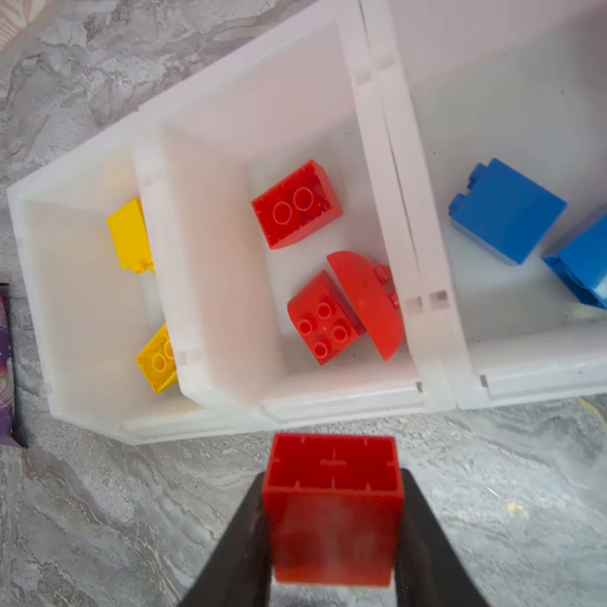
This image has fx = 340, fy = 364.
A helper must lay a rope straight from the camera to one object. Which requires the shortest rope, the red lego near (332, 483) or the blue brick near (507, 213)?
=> the red lego
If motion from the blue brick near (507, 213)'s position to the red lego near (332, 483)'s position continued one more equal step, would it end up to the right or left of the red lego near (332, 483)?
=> left
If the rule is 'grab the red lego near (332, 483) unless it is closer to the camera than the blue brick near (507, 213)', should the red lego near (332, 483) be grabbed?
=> no
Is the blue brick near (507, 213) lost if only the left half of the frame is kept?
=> yes
